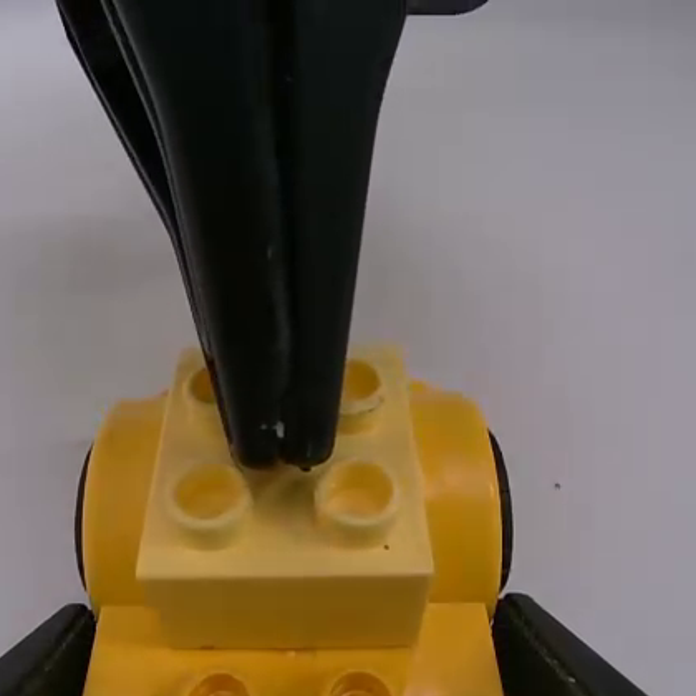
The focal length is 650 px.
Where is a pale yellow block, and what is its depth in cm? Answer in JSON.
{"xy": [285, 580], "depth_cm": 7.2}
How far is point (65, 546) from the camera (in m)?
0.115
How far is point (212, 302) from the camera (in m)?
0.061
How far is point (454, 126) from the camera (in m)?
0.208
